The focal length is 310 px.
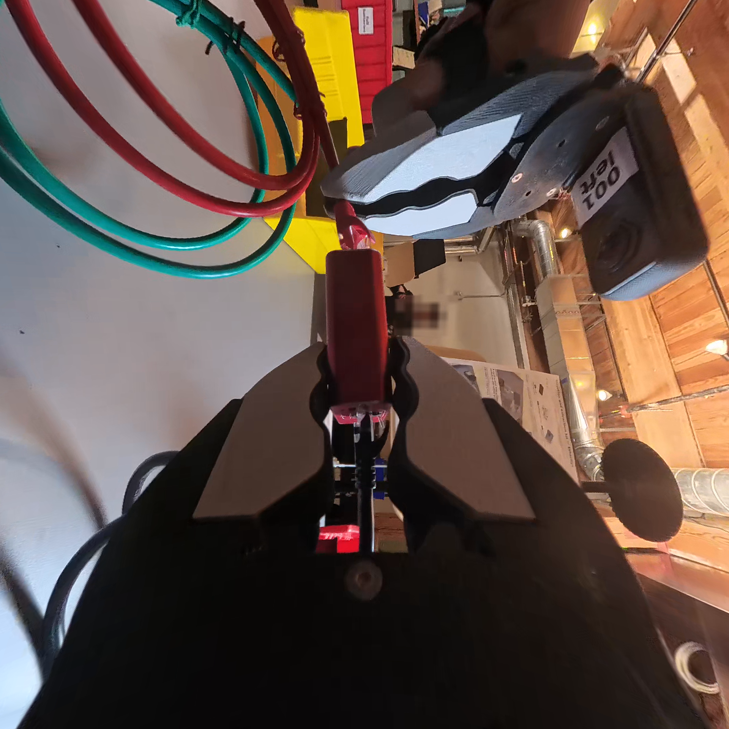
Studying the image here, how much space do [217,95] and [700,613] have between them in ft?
10.305

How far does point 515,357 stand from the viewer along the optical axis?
16.057ft

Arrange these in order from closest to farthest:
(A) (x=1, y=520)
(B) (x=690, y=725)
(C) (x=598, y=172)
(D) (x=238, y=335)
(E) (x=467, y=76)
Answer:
(B) (x=690, y=725) → (A) (x=1, y=520) → (E) (x=467, y=76) → (C) (x=598, y=172) → (D) (x=238, y=335)

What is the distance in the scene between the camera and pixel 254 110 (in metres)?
0.163

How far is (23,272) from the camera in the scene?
0.375 ft

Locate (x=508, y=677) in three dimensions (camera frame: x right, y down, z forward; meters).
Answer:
(0.019, 0.041, 0.040)

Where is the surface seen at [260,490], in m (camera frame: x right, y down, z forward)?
(-0.023, 0.028, 0.067)

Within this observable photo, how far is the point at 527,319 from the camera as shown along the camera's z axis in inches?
155.27

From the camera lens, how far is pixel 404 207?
16.2 cm

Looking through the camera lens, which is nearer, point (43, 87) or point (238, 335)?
point (43, 87)

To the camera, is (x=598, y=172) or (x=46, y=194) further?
(x=598, y=172)

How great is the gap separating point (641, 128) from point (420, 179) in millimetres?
107

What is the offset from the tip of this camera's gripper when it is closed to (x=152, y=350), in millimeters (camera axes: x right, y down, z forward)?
(-121, 0, 32)

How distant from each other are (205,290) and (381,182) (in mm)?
157

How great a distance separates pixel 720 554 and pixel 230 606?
311.0 cm

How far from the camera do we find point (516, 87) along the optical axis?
4.78 inches

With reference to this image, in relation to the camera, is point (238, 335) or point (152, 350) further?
point (238, 335)

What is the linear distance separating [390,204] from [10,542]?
0.209 m

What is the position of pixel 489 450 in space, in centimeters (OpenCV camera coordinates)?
(3.1, 2.2, 7.7)

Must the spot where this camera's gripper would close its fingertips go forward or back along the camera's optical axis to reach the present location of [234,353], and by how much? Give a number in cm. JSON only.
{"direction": "forward", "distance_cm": 12.7}

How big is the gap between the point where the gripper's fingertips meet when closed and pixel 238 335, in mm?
178

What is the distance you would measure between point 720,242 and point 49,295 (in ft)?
12.491

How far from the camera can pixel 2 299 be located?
0.108 m

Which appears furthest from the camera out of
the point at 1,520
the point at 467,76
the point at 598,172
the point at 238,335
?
the point at 238,335

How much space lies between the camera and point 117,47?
85 mm

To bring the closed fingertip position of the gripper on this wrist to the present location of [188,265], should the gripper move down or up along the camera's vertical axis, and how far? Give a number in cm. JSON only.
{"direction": "up", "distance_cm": 3.8}

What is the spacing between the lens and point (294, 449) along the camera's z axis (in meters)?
0.077
